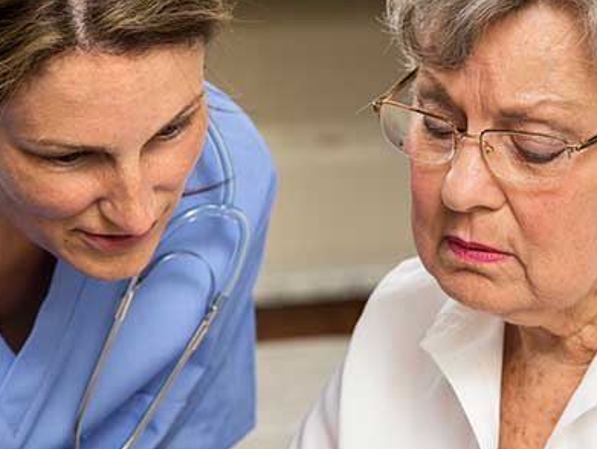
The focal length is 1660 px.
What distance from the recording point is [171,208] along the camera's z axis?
60.0 inches

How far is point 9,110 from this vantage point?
1.42 metres

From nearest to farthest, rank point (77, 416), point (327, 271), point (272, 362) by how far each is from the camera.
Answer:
1. point (77, 416)
2. point (272, 362)
3. point (327, 271)

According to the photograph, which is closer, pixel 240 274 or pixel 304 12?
pixel 240 274

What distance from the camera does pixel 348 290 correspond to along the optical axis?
12.5 ft

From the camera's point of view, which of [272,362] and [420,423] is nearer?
[420,423]

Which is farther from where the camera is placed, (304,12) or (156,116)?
(304,12)

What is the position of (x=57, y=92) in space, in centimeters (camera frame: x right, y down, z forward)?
(-20, -11, 139)

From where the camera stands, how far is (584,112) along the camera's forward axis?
54.4 inches

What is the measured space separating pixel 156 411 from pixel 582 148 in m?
0.62

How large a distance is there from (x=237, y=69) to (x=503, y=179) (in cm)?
287

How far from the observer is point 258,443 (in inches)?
85.4

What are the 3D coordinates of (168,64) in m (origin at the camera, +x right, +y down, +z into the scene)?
(-0.11, -0.14, 1.43)

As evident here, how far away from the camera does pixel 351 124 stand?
4.33m

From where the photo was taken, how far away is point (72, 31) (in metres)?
1.39

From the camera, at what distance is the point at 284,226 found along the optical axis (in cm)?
425

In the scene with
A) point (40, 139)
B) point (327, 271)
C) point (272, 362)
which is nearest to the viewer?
point (40, 139)

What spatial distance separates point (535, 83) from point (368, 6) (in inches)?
118

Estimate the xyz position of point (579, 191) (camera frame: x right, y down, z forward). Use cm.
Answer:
(24, -3, 140)

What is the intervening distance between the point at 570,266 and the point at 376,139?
9.59 ft

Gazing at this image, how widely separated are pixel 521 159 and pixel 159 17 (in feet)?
1.08

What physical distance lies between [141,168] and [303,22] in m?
2.90

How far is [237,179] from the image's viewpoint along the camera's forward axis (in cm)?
180
